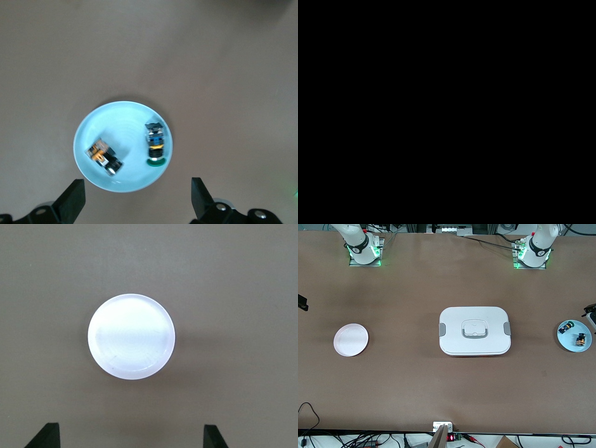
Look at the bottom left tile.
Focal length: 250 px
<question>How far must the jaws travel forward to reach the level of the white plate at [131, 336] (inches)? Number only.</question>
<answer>14.6</answer>
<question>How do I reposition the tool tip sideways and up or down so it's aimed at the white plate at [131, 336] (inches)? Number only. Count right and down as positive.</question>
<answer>-1.0, -1.1</answer>
